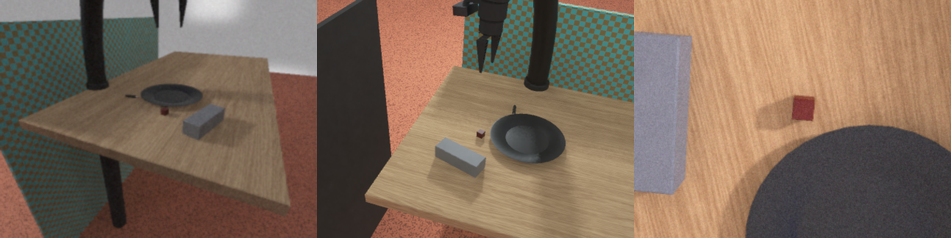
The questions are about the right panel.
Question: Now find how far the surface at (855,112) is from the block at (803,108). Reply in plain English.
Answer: Straight-line distance, the block at (803,108) to the surface at (855,112): 0.050 meters.

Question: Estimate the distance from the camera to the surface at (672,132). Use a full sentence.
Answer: Looking through the camera, the surface at (672,132) is about 0.327 meters away.

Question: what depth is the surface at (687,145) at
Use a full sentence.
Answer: The range from the camera to the surface at (687,145) is 0.371 meters.

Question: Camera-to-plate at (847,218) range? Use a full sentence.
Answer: The z-distance from the camera to the plate at (847,218) is 0.379 meters.

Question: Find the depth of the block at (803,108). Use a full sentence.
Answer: The camera is separated from the block at (803,108) by 0.343 meters.

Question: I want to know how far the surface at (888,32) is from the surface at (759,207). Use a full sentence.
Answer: The straight-line distance between the surface at (888,32) and the surface at (759,207) is 0.190 meters.

